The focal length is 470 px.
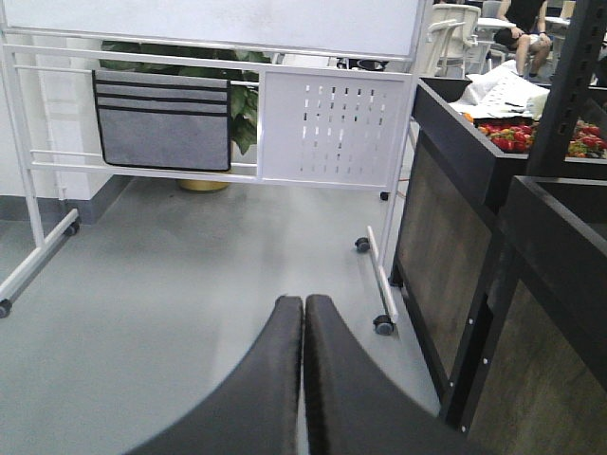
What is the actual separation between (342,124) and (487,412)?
90.1 centimetres

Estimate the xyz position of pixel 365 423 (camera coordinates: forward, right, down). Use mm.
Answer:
(65, 9, 29)

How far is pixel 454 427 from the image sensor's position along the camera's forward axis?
114.3cm

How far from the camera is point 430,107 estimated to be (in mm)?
1279

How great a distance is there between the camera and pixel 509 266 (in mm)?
859

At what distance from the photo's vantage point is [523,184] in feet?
2.451

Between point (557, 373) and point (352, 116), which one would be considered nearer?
point (557, 373)

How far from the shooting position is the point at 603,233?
761 millimetres

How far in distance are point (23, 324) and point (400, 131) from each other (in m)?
1.318

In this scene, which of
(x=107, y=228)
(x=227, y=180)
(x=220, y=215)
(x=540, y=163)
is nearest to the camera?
(x=540, y=163)

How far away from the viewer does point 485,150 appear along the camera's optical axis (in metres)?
0.911

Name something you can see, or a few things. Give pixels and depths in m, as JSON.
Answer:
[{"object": "black table", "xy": [446, 238], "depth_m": 1.225}, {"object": "grey striped fabric pocket", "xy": [163, 122], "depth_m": 1.458}, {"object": "white wheeled rack", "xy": [337, 128], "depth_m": 1.478}]

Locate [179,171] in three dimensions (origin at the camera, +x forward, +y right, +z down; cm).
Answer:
(154.4, -40.1, -14.0)

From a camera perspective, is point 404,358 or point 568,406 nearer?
point 568,406

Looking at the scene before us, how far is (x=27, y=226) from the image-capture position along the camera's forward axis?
2004mm

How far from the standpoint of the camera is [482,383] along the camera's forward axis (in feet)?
3.089

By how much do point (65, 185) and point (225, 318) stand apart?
954 millimetres

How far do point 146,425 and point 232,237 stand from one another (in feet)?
3.147
